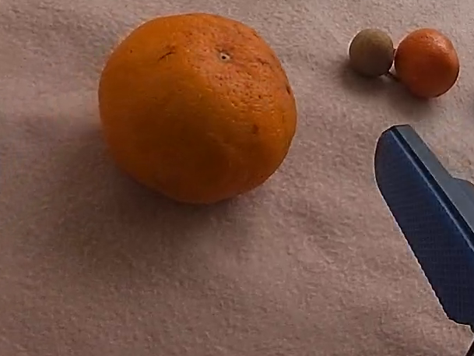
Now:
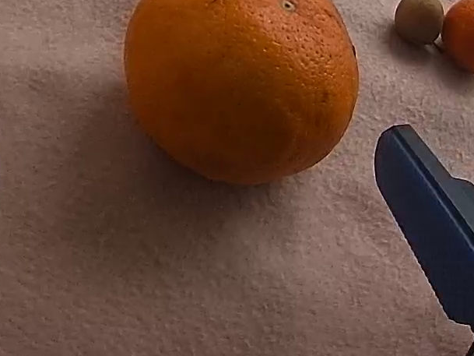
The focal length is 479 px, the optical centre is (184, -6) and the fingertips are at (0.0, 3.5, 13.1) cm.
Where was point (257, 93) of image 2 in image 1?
[196, 129]
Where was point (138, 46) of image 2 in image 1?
[108, 95]
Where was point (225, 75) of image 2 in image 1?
[170, 117]
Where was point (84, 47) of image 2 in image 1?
[70, 96]
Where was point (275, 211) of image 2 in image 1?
[231, 225]
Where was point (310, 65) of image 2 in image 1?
[239, 105]
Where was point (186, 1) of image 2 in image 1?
[140, 59]
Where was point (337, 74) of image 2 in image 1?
[266, 111]
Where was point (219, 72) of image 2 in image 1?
[165, 114]
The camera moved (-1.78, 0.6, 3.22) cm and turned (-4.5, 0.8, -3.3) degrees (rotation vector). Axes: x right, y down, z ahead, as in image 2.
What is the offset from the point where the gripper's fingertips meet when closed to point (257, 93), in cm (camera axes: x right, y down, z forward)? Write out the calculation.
Same point in image 1: (196, 129)
Lens distortion: small
Without the rotation = (196, 129) rotated by (4.5, -0.8, 3.3) degrees = (183, 89)
Disparity in x = 183 − 257 = -74 px
Pixels from centre = 183 − 184 = -1 px
Depth = (focal length × move right − pixels from centre × move ahead) ÷ disparity = (479 × (-1.78) − (-1) × 3.22) ÷ (-74) = (-852.62 − (-3.22)) ÷ (-74) = -849.4 ÷ (-74) = 11.5 cm
Right of the camera = (x − centre x) × depth ÷ focal length = (257 − 184) × 11.5 ÷ 479 = 1.8 cm
Down from the camera = (y − centre y) × depth ÷ focal length = (93 − (-6)) × 11.5 ÷ 479 = 2.4 cm
From the fingertips = (right, down, depth) − fingertips = (1.8, 2.4, 11.5) − (0.0, 3.5, 13.1) = (1.8, -1.1, -1.6) cm
Between the fingers? maybe
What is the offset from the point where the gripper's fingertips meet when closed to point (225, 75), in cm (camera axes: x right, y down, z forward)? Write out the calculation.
Same point in image 1: (170, 117)
Lens distortion: small
Without the rotation = (170, 117) rotated by (4.5, -0.8, 3.3) degrees = (158, 77)
Disparity in x = 158 − 225 = -67 px
Pixels from centre = 158 − 184 = -26 px
Depth = (focal length × move right − pixels from centre × move ahead) ÷ disparity = (479 × (-1.78) − (-26) × 3.22) ÷ (-67) = (-852.62 − (-83.72)) ÷ (-67) = -768.9 ÷ (-67) = 11.5 cm
Right of the camera = (x − centre x) × depth ÷ focal length = (225 − 184) × 11.5 ÷ 479 = 1.0 cm
Down from the camera = (y − centre y) × depth ÷ focal length = (75 − (-6)) × 11.5 ÷ 479 = 1.9 cm
From the fingertips = (right, down, depth) − fingertips = (1.0, 1.9, 11.5) − (0.0, 3.5, 13.1) = (1.0, -1.6, -1.6) cm
Between the fingers? no
